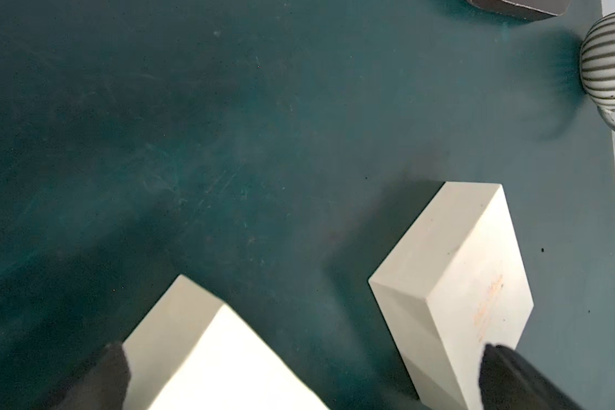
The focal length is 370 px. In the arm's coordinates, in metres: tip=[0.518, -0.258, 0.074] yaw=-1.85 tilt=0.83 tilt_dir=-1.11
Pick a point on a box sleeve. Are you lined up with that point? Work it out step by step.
Box sleeve: pixel (218, 387)
Going straight down, the gripper lands at: (263, 342)
Gap right in the image: about -0.015 m
Gap up in the image: about -0.009 m
Image right, in the arm's axes = (cos(yaw), sin(yaw)) = (cos(-1.85), sin(-1.85)) = (-0.276, -0.961)
Image up, in the arm's axes = (-sin(yaw), cos(yaw)) = (0.961, -0.276)
Move = gap right * image right + gap up * image up = -0.015 * (-0.276, -0.961) + (-0.009) * (0.961, -0.276) = (-0.005, 0.017) m
Goal = tip + move = (0.518, -0.258) + (-0.005, 0.017) = (0.513, -0.241) m
Distance to move = sqrt((-0.005)^2 + 0.017^2) = 0.018 m
Lined up (within 0.02 m)? 0.018 < 0.02, so yes
